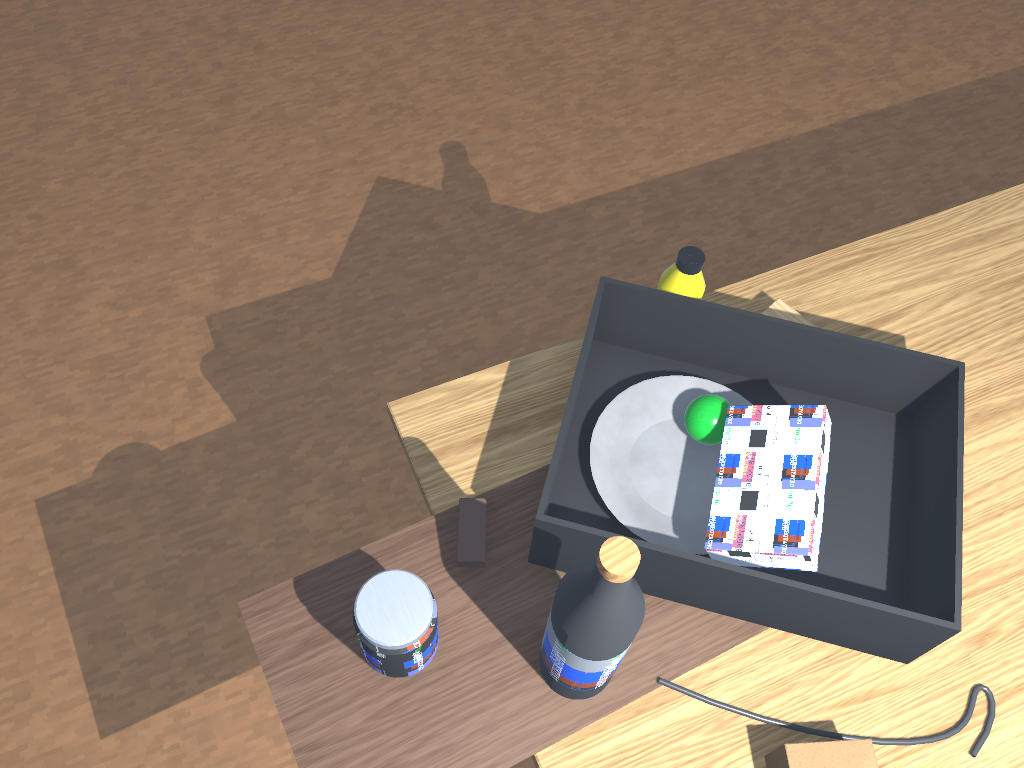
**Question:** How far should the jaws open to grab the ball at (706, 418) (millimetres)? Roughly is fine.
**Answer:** 43

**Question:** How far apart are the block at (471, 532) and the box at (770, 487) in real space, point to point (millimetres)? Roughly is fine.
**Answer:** 310

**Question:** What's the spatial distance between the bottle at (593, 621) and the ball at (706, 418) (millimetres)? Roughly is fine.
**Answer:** 350

